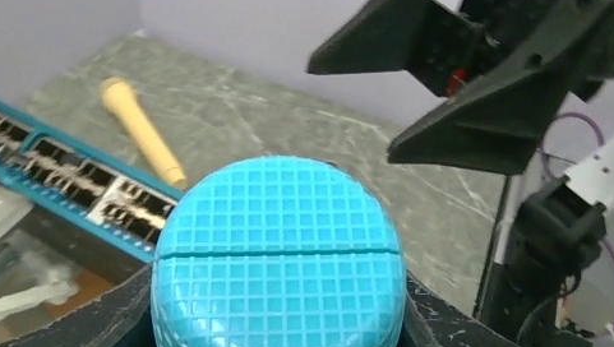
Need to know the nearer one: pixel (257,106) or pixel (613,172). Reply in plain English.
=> That's pixel (613,172).
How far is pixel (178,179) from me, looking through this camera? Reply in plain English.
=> The camera is 70 cm from pixel (178,179).
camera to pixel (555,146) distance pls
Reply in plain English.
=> About 86 cm from the camera.
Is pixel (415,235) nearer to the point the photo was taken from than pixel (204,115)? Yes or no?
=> Yes
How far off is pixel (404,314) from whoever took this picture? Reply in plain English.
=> 9 cm or so.
